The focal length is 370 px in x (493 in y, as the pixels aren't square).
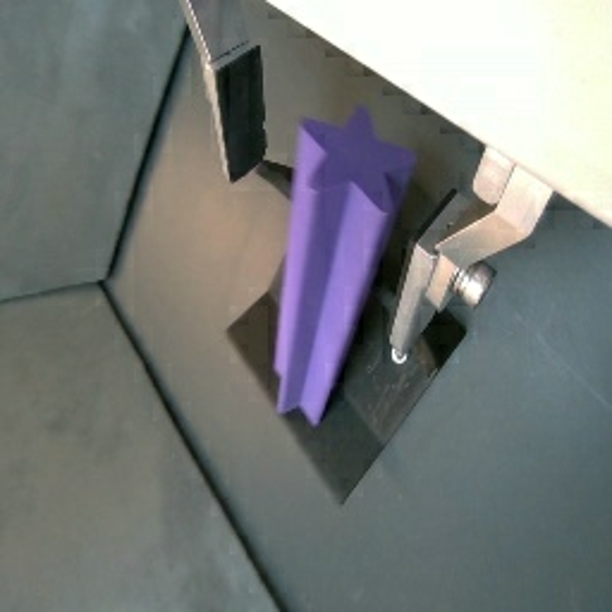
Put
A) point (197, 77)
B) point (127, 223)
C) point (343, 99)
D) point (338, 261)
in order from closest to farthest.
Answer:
1. point (338, 261)
2. point (343, 99)
3. point (197, 77)
4. point (127, 223)

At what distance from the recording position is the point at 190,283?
0.342 metres

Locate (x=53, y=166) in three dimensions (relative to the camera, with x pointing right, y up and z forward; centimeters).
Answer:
(-23.2, 9.9, 34.9)

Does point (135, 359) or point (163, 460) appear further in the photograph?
point (135, 359)

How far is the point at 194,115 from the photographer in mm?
322

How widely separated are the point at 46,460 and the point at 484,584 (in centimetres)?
37.1

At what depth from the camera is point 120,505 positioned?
332 mm

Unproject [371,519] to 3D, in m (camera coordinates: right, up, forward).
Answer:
(0.051, -0.114, 0.263)

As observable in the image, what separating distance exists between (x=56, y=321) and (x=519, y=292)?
43.0 centimetres

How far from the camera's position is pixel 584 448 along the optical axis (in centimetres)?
19.4

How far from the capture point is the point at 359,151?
134mm

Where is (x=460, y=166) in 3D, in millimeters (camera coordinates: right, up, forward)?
(93, 61, 215)

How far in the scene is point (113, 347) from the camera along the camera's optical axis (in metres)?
0.386

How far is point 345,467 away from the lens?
240 mm

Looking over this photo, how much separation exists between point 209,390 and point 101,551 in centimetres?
13.6

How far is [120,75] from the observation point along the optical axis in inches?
12.62

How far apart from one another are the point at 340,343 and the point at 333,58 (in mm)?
156

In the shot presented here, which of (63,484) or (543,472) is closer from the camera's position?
(543,472)

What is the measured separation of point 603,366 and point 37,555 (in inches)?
16.77

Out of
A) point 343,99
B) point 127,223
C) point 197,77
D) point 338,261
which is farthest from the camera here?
point 127,223

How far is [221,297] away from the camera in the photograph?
32.3cm

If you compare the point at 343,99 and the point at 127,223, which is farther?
the point at 127,223

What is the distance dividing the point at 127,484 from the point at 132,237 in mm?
180
